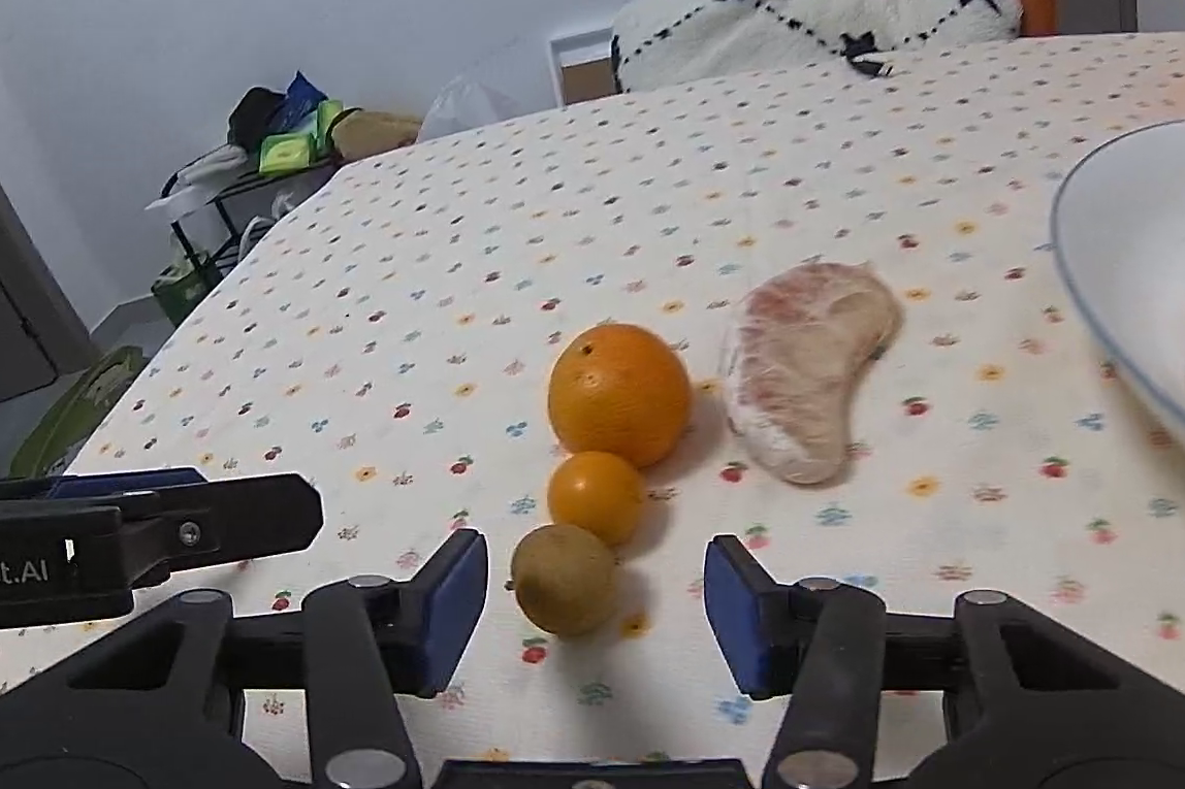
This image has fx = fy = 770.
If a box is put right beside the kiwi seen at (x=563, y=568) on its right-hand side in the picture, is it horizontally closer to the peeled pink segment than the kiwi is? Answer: yes
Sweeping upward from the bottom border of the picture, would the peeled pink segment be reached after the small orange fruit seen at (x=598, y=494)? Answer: yes
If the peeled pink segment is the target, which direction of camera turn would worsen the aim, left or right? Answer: left
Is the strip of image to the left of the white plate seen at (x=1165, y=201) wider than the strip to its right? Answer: yes
